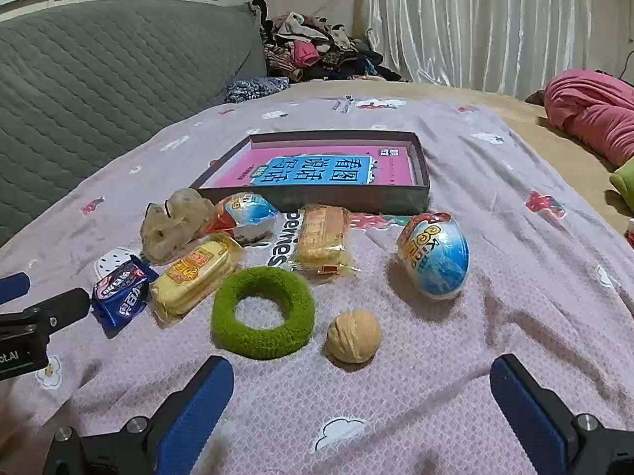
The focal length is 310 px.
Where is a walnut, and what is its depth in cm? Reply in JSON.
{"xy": [354, 335], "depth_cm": 17.0}
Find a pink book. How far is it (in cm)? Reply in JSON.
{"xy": [316, 169], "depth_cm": 43.5}
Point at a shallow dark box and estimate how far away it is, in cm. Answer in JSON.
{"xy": [366, 197], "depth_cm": 33.7}
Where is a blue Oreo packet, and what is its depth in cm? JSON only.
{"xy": [121, 299], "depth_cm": 19.8}
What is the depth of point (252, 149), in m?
0.521
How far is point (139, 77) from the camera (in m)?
0.641
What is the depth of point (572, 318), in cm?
19.3
